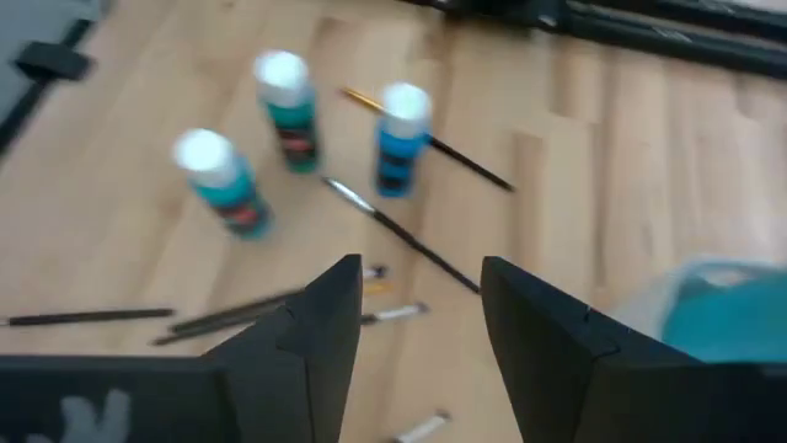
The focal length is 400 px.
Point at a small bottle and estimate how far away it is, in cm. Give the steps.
Pixel: (217, 166)
Endpoints: (206, 199), (248, 163)
Span in pixels = √((248 - 206)² + (199 - 163)²) = 55 px
Real span ≈ 3.2 cm
Depth = focal length × real span / span in pixels = 400 × 3.2 / 55 = 23.3 cm
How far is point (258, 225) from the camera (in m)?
0.29
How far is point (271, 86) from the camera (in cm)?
23.9
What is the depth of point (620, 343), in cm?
6.1
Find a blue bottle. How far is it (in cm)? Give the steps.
Pixel: (402, 127)
Endpoints: (377, 138), (427, 141)
Span in pixels = √((427 - 377)² + (141 - 138)²) = 50 px
Real span ≈ 3.3 cm
Depth = focal length × real span / span in pixels = 400 × 3.3 / 50 = 26.4 cm
